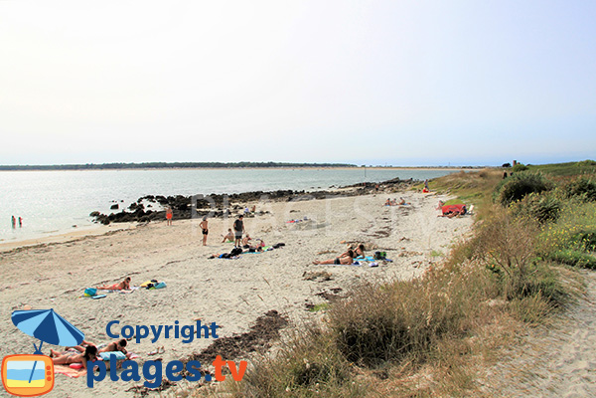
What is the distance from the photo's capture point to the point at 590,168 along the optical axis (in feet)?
64.4

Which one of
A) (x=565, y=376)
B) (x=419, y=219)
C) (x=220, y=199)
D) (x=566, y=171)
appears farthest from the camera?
(x=220, y=199)

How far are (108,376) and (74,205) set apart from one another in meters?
43.3

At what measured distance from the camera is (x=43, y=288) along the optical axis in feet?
33.1

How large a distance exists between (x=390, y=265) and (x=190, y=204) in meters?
32.2

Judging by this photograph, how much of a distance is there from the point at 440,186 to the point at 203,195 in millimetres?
30644

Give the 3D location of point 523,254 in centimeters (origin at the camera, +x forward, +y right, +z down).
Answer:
(527, 359, 88)

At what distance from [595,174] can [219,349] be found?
15.0 m

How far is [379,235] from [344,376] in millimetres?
11759

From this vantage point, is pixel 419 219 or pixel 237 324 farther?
pixel 419 219

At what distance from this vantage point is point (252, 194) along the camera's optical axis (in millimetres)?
46062

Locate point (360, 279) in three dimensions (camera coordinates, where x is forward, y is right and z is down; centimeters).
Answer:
(860, 161, 207)

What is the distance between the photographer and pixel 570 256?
21.0 ft

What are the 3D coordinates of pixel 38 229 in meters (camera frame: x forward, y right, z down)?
(24.56, -19.23, 2.24)

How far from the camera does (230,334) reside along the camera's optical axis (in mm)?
6059

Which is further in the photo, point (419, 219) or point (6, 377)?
point (419, 219)

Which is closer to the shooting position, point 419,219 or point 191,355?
point 191,355

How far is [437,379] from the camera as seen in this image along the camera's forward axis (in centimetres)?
335

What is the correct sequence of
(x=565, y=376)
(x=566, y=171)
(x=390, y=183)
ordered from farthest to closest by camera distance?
(x=390, y=183) → (x=566, y=171) → (x=565, y=376)

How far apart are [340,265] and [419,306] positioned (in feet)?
19.7

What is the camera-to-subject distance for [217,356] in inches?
200

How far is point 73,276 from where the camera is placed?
11406 millimetres

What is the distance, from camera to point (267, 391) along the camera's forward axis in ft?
11.4
